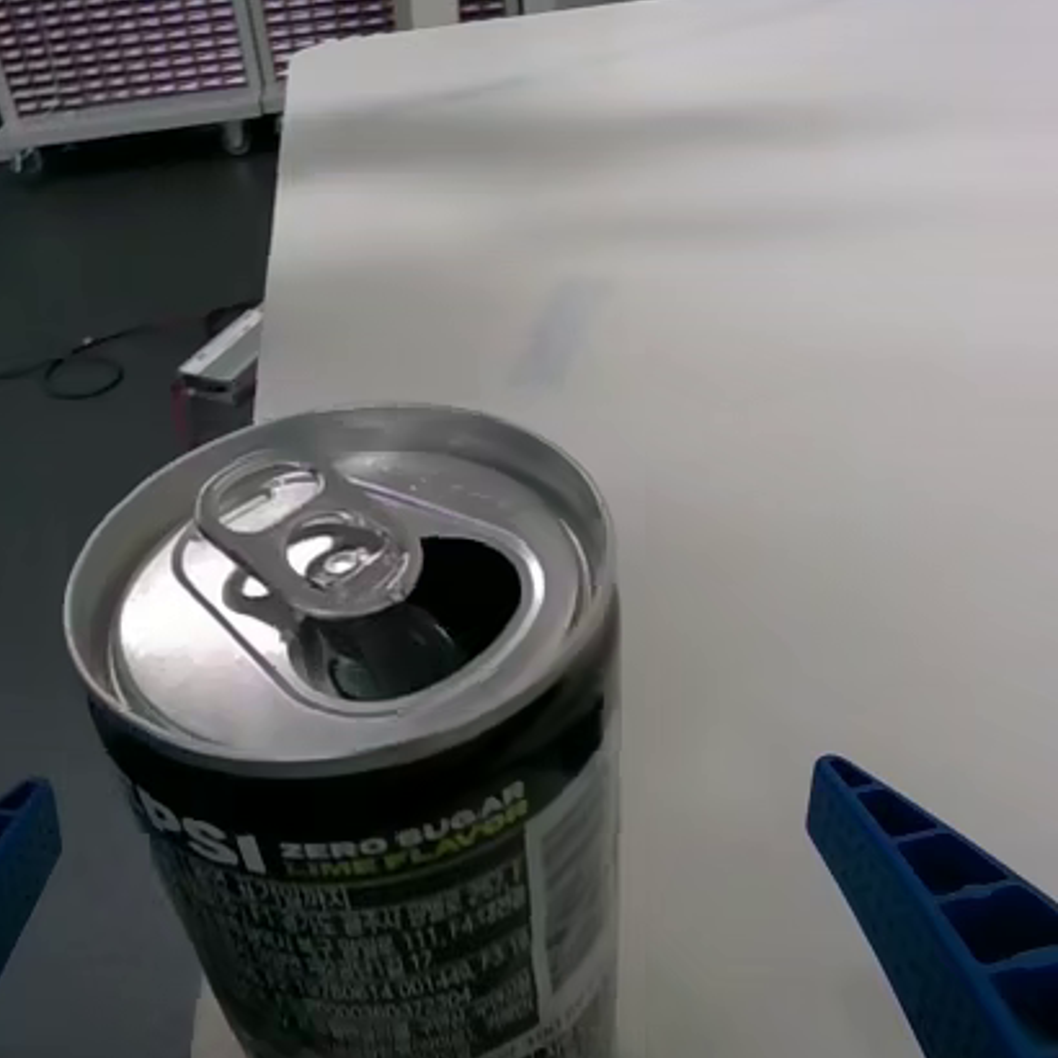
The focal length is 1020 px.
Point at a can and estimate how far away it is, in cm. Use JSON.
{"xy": [372, 728], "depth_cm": 7.9}
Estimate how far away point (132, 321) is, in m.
2.396
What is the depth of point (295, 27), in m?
3.240
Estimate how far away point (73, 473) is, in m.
1.879
